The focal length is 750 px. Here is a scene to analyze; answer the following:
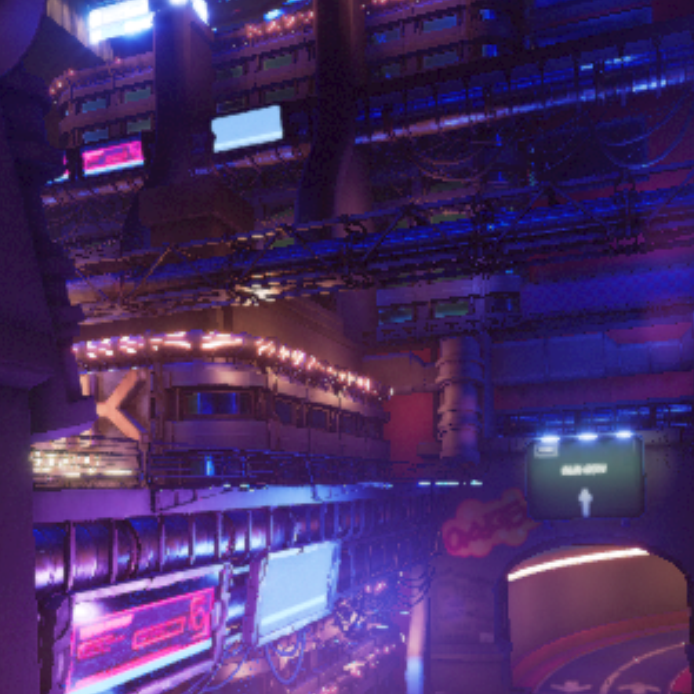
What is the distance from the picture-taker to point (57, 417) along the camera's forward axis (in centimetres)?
1603

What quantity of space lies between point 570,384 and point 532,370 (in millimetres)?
2794

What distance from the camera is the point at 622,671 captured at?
56888 millimetres

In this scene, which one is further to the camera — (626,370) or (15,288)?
(626,370)

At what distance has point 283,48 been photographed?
243 feet

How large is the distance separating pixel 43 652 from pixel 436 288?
174 feet

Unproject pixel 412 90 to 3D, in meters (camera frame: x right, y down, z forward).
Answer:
(5.32, -19.22, 62.78)

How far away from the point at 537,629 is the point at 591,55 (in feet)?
150

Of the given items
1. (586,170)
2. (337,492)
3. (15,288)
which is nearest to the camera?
(15,288)

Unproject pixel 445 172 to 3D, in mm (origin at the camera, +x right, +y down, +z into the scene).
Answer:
(8138, -13422, 63776)

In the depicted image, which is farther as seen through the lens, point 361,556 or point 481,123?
point 481,123

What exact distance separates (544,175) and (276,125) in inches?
878

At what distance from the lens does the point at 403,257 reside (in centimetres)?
2972

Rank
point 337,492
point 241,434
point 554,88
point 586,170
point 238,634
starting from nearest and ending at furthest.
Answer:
1. point 238,634
2. point 337,492
3. point 241,434
4. point 554,88
5. point 586,170

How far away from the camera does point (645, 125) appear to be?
6226 centimetres

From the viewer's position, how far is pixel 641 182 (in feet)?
202

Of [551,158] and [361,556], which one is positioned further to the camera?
[551,158]

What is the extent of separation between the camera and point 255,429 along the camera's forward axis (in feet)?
119

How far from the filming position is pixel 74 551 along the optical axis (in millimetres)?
16504

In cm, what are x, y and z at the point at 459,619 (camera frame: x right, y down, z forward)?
(798, 1923, 5007)

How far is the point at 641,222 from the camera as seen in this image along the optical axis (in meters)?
26.1

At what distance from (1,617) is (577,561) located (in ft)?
217

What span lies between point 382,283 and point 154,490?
48.2 feet
